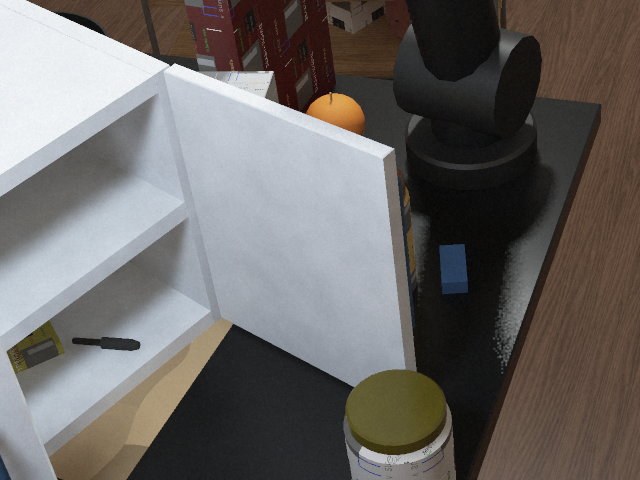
Need depth of the jar at pixel (399, 428) from the camera. I need it in centimeters. Just the number. -> 97.8
Roughly how far is pixel (238, 45) from the plug at pixel (109, 343) in the actual scene in centimeters? Just the number. -> 32.7
Tell me the distance from the camera to the plug at pixel (109, 343). I need it in centimeters. Just the number. -> 118.7
farther from camera: pixel (455, 369) or pixel (360, 71)? -> pixel (360, 71)
What is the distance between the camera and pixel (523, 24) in centimeters? Just the number. -> 276.7
Now determine: pixel (17, 425) or pixel (179, 216), which is farther from the camera? -> pixel (179, 216)
